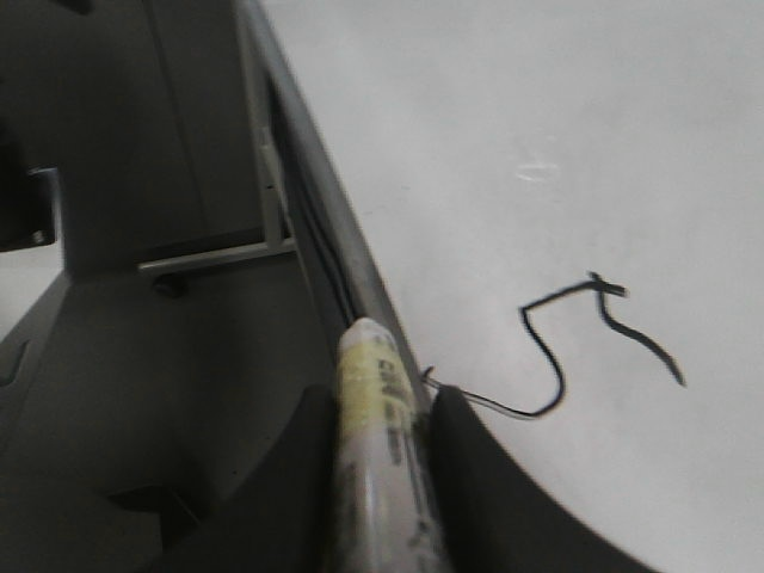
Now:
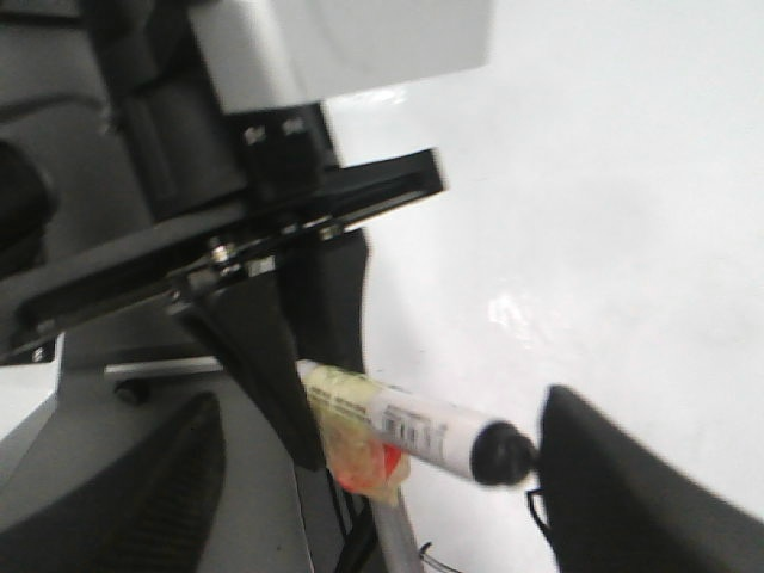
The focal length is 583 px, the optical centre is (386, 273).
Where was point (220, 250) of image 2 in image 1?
moved
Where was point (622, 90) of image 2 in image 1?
out of view
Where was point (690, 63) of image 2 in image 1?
out of view
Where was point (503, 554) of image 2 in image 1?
[503, 368]
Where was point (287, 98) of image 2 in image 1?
moved
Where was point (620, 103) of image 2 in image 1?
out of view
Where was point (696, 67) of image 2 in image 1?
out of view
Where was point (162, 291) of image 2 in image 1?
moved
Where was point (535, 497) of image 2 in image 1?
[533, 311]
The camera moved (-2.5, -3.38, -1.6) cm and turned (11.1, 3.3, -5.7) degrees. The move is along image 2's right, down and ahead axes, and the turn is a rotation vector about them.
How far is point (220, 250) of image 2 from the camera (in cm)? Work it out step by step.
Same point in image 1: it moved, so can't triangulate
Depth ≈ 17.8 cm
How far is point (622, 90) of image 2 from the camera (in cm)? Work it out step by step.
Same point in image 1: out of view, so can't triangulate
Depth ≈ 38.6 cm
